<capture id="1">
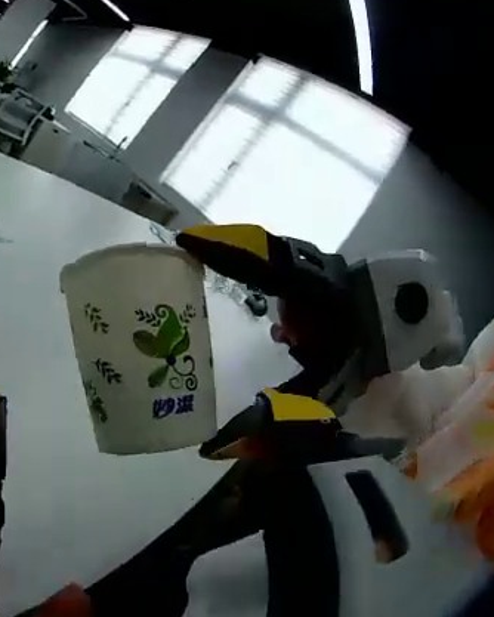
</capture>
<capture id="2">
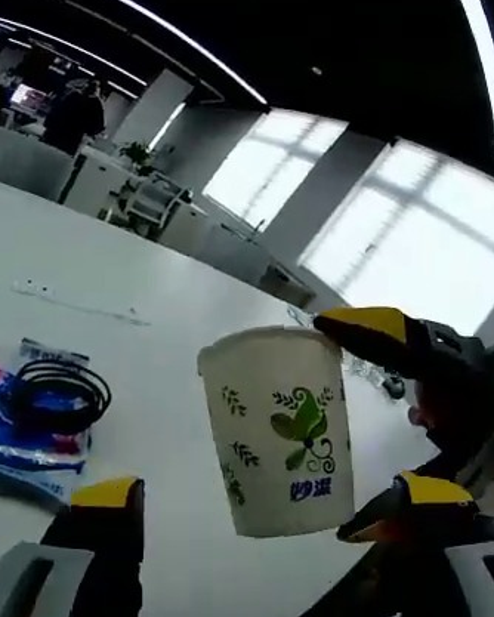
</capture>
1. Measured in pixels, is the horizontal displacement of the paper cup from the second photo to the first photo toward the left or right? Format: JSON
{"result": "left"}
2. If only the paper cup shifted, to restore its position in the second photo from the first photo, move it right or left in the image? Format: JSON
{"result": "right"}
